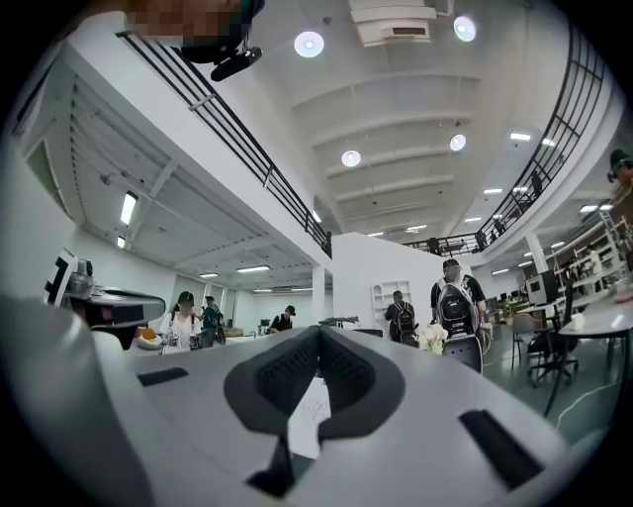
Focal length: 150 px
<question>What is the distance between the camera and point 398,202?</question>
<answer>The picture puts point 398,202 at a depth of 22.8 feet.</answer>
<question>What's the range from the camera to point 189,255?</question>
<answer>The distance from the camera to point 189,255 is 13.1 feet.</answer>
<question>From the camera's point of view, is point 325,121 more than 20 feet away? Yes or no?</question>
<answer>no</answer>
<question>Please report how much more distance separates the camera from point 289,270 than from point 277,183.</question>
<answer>The additional distance from the camera to point 289,270, beyond point 277,183, is 6.7 feet.</answer>
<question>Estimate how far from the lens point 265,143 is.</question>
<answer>Point 265,143 is at a depth of 9.0 feet.</answer>
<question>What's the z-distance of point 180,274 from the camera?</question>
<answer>The camera sees point 180,274 at a depth of 17.3 feet.</answer>
